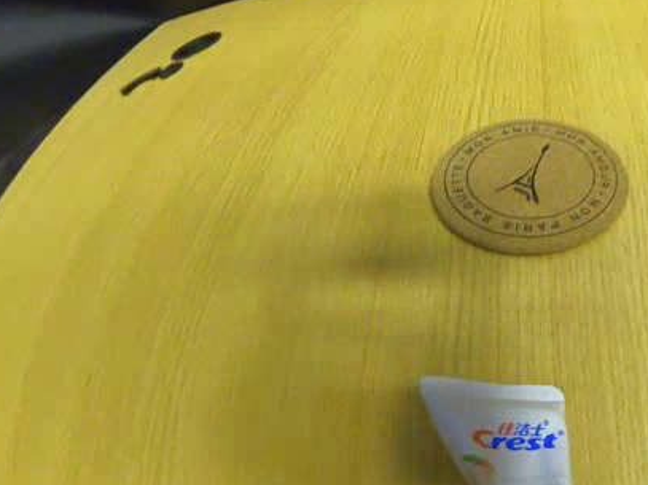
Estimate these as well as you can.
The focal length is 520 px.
What distance is the spot at column 529, row 358 from the camera at?

roughly 168 mm

Camera-to-tabletop at pixel column 238, row 329 range?

roughly 224 mm

What depth does the camera see the spot at column 142, row 153 at?

roughly 365 mm

Tell me which of the spot at column 644, row 415 and the spot at column 390, row 120 is more distant from the lens.

the spot at column 390, row 120

what depth is the spot at column 419, row 294 at

roughly 203 mm

Tell me which of the spot at column 195, row 196 and the spot at column 556, row 110 sits nearer to the lens.

the spot at column 556, row 110

Can you measure the spot at column 419, row 294 to the tabletop at pixel column 238, row 329?

roughly 83 mm

